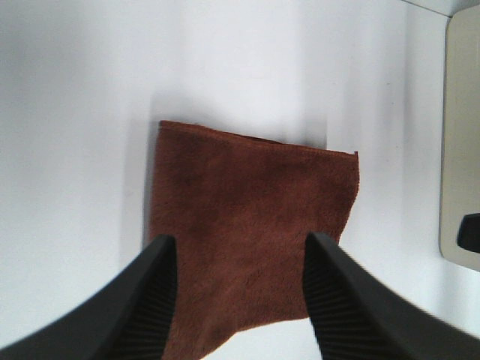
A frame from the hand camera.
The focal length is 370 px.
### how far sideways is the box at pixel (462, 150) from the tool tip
right: 26 cm

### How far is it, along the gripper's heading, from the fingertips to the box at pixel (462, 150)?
30 cm

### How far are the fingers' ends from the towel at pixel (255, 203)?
15 cm

